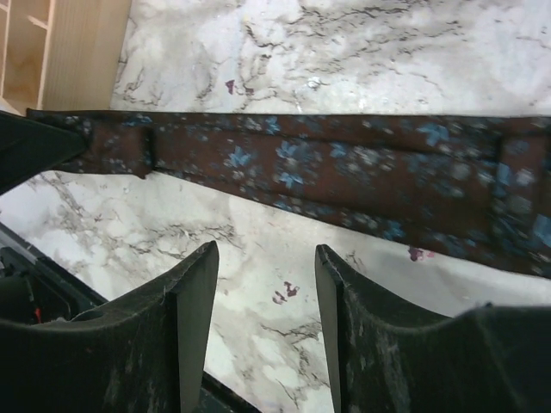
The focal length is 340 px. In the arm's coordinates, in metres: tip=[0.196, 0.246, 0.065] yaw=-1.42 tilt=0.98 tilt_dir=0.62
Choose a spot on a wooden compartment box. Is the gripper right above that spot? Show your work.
Wooden compartment box: pixel (60, 45)
Where the gripper would land: (320, 240)
Offset right in the picture ≈ -0.187 m
Offset up in the picture ≈ 0.143 m
Picture right, in the arm's axes = (cos(yaw), sin(yaw)) = (cos(-1.42), sin(-1.42)) = (0.150, -0.989)
Picture up, in the arm's axes = (-sin(yaw), cos(yaw)) = (0.989, 0.150)
Move = offset right × picture right + offset up × picture up = -0.187 × (0.150, -0.989) + 0.143 × (0.989, 0.150) = (0.113, 0.206) m
Goal = tip + move = (0.196, 0.246) + (0.113, 0.206) = (0.309, 0.452) m
Length of the move = √(0.113² + 0.206²) = 0.235 m
Lined up (within 0.02 m)? 0.235 ≥ 0.02, so no
